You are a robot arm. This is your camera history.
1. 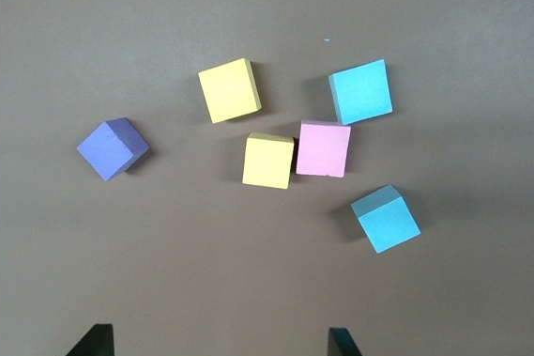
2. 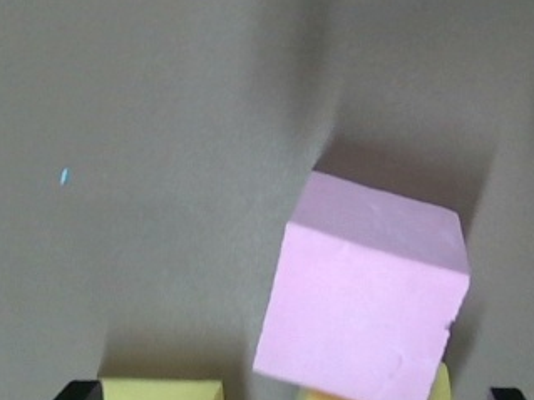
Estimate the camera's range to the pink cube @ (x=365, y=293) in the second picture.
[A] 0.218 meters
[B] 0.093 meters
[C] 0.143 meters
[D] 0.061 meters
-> [A]
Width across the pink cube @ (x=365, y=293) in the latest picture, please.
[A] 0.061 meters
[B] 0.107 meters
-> [A]
